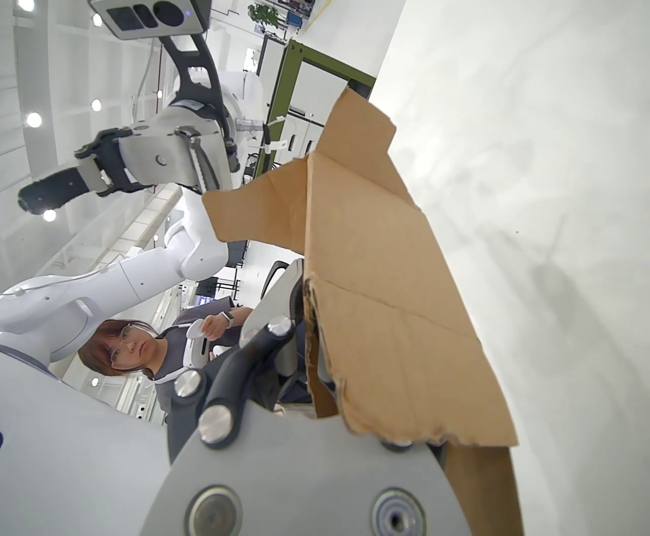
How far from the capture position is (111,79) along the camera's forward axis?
178.15 inches

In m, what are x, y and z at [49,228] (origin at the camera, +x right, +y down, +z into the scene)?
(-4.549, -0.415, 3.839)

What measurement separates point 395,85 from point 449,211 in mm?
294

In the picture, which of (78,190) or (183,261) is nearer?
(78,190)

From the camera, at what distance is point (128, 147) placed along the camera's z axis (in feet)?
0.572

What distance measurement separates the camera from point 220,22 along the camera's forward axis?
5.304m

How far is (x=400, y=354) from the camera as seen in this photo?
0.225 feet

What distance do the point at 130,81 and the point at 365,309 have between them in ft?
24.604

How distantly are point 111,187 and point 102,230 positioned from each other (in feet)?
21.340

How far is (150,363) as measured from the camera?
2.579 feet

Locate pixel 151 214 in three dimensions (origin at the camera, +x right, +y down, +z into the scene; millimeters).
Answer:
(-4042, -933, 5840)

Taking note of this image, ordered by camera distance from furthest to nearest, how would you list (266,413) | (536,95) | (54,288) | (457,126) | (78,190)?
(54,288)
(457,126)
(536,95)
(78,190)
(266,413)

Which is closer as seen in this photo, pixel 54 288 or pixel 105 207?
pixel 54 288

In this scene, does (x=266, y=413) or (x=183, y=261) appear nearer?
(x=266, y=413)

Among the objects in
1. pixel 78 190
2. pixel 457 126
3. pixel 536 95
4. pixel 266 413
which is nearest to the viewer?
pixel 266 413

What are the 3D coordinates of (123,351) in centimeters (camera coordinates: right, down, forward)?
(-60.8, 31.3, 73.1)

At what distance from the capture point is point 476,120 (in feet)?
0.846

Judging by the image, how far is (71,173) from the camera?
15.5cm

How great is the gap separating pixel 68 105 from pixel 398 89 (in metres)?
5.923

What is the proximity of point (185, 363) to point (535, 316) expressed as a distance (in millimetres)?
919

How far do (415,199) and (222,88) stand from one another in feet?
0.885

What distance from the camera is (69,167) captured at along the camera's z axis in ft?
0.507

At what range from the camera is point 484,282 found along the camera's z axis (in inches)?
8.83
